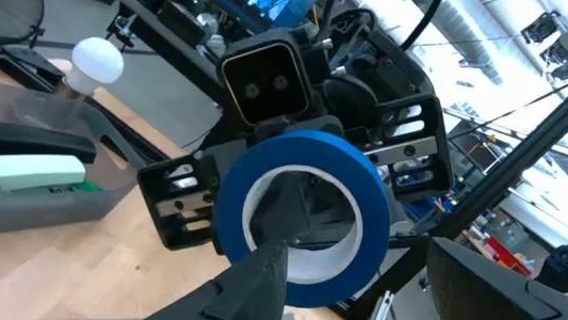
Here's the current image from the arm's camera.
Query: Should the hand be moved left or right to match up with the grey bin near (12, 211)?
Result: left
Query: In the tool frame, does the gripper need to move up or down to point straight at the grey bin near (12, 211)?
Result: down
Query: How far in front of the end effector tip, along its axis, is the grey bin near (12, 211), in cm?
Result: 19.4 centimeters
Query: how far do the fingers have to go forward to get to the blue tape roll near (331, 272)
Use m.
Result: 0.007 meters
